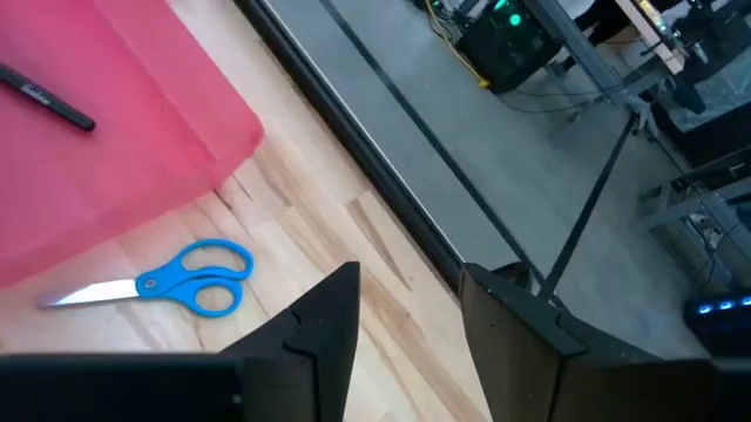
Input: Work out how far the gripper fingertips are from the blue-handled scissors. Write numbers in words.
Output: twenty-one centimetres
